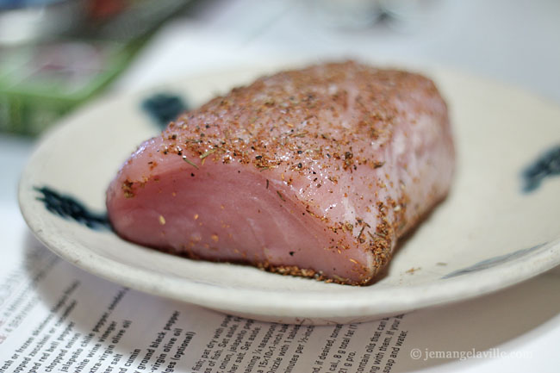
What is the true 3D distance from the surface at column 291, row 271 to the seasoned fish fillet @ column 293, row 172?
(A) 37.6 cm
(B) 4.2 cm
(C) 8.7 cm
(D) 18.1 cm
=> (B)
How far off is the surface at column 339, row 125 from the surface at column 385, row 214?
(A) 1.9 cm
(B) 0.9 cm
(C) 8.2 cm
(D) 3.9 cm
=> (D)
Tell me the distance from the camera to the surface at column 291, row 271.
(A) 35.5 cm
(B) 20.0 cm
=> (A)
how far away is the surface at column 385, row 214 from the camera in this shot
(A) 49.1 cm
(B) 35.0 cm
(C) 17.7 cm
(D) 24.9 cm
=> (B)
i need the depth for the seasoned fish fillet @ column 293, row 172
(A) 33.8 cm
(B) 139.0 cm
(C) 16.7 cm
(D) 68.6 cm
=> (A)
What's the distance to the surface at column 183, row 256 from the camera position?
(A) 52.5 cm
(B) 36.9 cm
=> (B)
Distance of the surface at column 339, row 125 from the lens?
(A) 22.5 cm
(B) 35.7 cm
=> (B)
